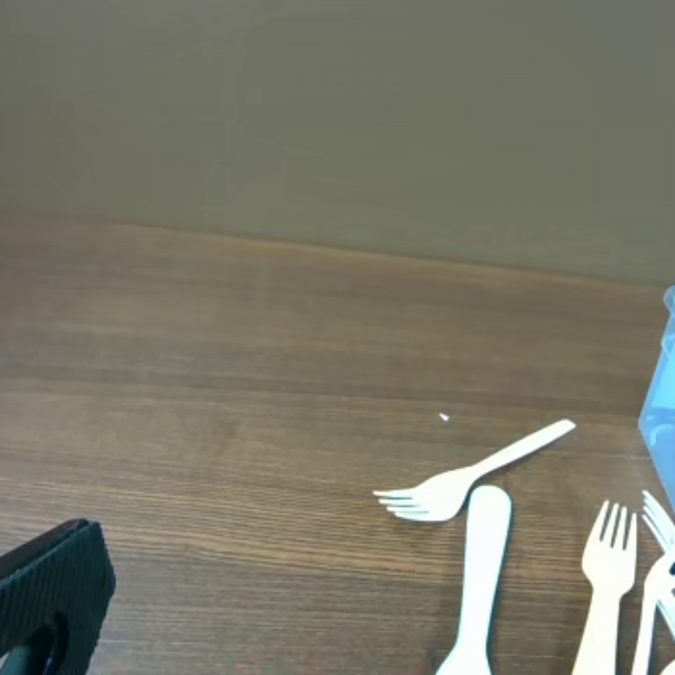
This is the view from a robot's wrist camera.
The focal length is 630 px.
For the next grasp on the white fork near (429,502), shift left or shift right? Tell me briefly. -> Right for the white fork near (429,502).
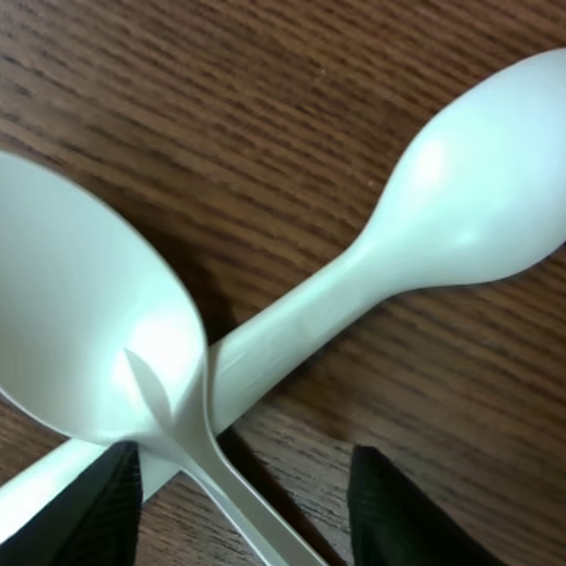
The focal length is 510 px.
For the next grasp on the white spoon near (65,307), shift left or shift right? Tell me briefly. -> Left for the white spoon near (65,307).
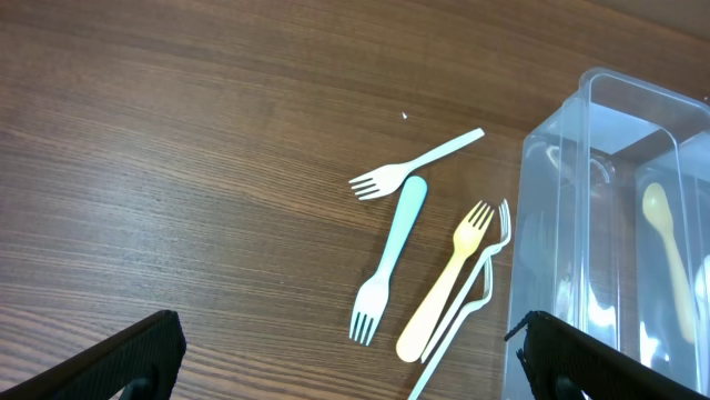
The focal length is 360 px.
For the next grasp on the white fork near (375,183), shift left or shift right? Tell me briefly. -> Right for the white fork near (375,183).
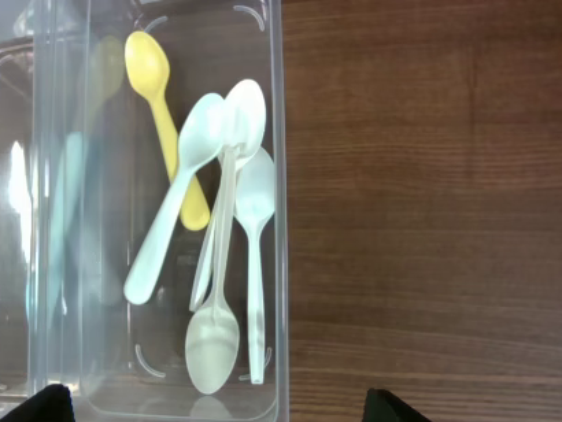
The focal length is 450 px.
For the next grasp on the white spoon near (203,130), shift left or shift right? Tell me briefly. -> Left for the white spoon near (203,130).
